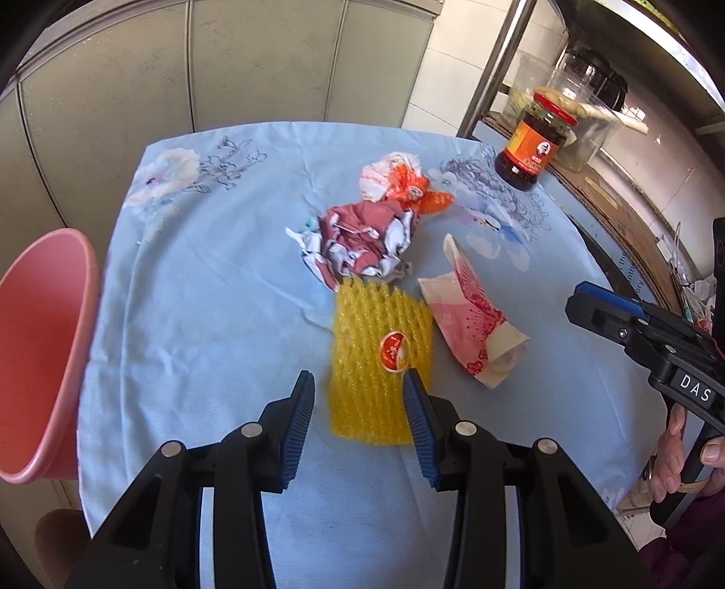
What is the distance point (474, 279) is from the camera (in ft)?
0.525

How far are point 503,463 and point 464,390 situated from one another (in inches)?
3.66

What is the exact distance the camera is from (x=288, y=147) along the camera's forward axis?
24.1 centimetres

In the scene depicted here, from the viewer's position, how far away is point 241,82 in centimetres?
45.7

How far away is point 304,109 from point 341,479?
85.4cm

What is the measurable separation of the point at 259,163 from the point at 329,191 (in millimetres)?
77

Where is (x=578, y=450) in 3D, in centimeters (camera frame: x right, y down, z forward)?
(16.6, 10.8, 14.2)

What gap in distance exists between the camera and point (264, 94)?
529 mm

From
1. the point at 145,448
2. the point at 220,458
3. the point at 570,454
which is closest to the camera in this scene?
the point at 220,458

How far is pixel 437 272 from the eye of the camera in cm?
19.9

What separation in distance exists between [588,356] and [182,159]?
16.75 inches

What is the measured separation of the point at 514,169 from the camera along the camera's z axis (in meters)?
0.294

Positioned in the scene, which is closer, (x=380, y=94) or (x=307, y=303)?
(x=307, y=303)

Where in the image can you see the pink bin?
(43, 358)

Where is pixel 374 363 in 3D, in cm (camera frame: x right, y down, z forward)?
(0.6, 2.5, 12.5)

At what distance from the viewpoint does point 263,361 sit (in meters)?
0.140

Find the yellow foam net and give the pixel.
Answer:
(378,358)

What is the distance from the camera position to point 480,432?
0.075 metres

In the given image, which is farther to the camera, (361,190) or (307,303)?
(361,190)
